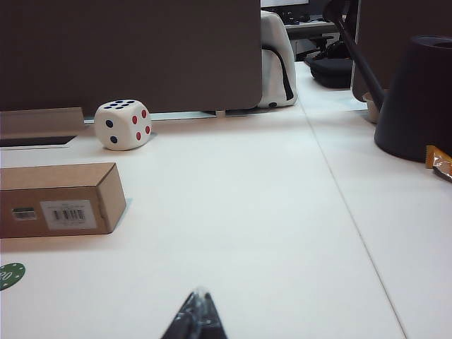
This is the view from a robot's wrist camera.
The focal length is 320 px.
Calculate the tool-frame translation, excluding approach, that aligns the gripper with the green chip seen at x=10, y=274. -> It's 0.225 m left and 0.189 m down in the gripper's frame.
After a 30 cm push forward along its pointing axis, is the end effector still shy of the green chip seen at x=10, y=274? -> No.
